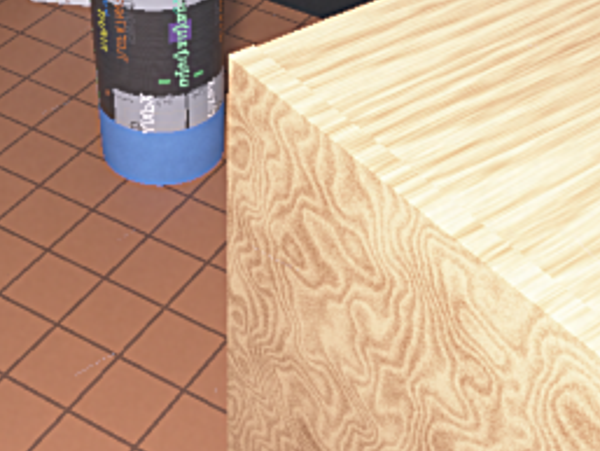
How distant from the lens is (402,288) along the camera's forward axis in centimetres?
33.2

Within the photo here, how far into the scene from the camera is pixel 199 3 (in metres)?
0.61

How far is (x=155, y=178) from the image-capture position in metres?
0.68

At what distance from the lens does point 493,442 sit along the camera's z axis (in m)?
0.33

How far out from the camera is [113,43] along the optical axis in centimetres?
62.1

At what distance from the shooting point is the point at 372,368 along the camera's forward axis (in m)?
0.37
